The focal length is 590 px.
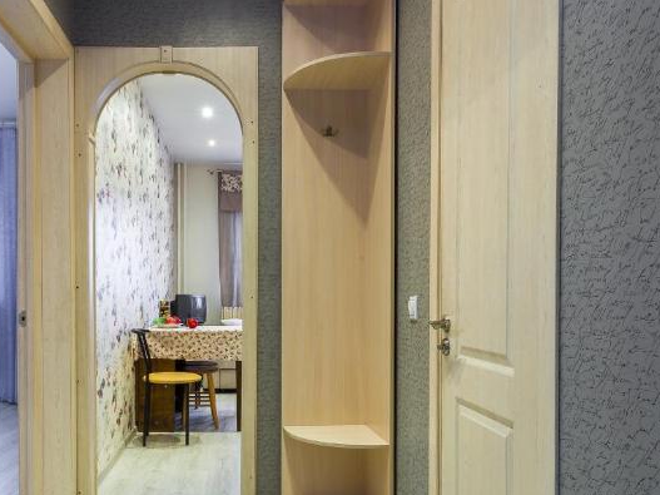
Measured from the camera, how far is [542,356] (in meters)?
1.38

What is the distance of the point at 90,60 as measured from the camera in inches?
113

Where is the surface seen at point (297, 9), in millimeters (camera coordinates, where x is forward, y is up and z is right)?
(2964, 1133, -179)

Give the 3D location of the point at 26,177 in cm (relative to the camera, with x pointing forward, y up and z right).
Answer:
(268, 34, -146)

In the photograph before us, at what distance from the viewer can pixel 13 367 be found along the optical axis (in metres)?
5.66

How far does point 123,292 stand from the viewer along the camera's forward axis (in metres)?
4.33

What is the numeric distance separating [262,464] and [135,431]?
202 centimetres

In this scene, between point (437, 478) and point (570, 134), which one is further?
point (437, 478)

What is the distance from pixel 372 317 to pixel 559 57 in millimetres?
1644

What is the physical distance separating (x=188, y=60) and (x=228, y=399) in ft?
14.1

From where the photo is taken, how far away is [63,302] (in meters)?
2.66

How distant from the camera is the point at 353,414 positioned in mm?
2848

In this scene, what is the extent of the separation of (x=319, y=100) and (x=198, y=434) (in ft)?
9.41

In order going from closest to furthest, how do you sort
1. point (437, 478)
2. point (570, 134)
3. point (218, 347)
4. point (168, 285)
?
1. point (570, 134)
2. point (437, 478)
3. point (218, 347)
4. point (168, 285)

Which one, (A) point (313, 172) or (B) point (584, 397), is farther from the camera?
(A) point (313, 172)

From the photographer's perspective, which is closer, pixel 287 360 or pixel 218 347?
pixel 287 360

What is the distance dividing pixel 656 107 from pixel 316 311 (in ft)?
6.39

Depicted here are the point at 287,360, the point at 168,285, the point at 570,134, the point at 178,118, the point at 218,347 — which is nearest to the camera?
the point at 570,134

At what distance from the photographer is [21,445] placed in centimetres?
258

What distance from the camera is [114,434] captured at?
144 inches

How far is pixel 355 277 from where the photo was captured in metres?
2.91

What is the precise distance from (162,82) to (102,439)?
299 cm

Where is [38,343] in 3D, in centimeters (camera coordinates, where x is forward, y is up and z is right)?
(262, -46, -140)
